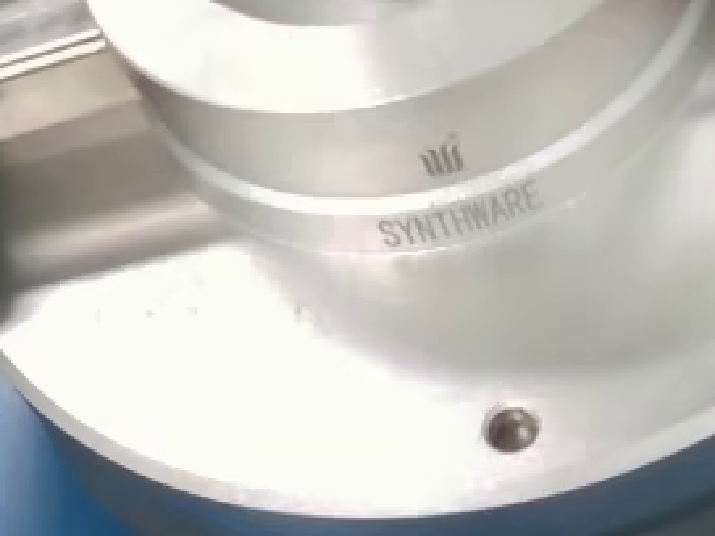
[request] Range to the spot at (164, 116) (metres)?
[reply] 0.196 metres from the camera.
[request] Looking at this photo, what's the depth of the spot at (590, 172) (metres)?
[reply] 0.189 metres or so.
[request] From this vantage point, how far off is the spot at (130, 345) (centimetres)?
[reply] Its depth is about 19.6 centimetres.
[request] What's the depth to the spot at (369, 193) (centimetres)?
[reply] Maybe 18.7 centimetres.
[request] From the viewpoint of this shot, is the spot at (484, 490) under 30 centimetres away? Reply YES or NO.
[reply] YES
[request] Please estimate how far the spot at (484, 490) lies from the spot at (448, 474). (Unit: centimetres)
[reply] Somewhere around 0.4 centimetres.
